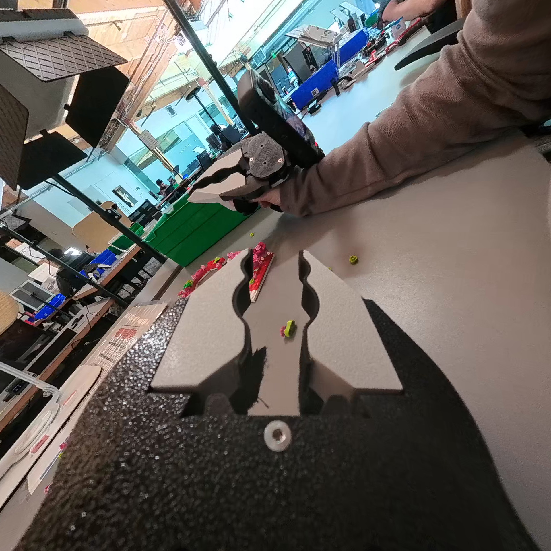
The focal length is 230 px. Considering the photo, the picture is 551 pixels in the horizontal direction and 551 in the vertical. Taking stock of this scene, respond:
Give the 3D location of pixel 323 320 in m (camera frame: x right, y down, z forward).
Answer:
(0.018, 0.016, 0.084)

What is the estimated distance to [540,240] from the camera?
139 millimetres

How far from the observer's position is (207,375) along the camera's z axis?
0.065 m

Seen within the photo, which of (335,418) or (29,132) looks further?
(29,132)

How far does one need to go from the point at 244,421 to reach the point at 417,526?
3.5 centimetres

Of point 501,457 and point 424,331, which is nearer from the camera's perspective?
point 501,457

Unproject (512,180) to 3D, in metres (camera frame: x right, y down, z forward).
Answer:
(0.182, -0.073, 0.177)

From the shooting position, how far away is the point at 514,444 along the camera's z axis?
0.094 metres

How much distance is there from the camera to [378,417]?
56 mm

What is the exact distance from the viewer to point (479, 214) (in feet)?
0.572

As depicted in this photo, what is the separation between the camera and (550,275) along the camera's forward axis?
0.408 feet

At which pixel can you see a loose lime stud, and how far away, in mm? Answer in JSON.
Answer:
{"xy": [353, 260], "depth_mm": 219}

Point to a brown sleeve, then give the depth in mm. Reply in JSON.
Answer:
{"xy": [417, 143], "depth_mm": 230}

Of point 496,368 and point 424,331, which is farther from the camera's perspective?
point 424,331

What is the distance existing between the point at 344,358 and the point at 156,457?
52 millimetres

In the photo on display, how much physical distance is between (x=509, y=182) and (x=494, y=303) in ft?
0.376

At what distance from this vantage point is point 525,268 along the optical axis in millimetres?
133

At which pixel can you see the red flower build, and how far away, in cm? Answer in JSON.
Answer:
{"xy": [264, 275], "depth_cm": 29.4}

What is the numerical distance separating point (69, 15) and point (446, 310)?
0.691 m

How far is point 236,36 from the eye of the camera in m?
4.963
